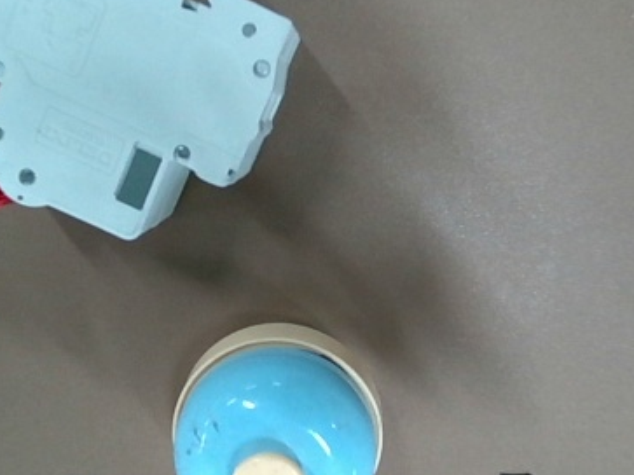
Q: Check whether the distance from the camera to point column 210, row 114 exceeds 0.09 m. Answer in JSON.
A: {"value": true}
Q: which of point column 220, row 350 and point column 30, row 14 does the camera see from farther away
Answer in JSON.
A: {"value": "point column 220, row 350"}
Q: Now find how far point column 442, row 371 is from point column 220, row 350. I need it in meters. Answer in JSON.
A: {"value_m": 0.07}
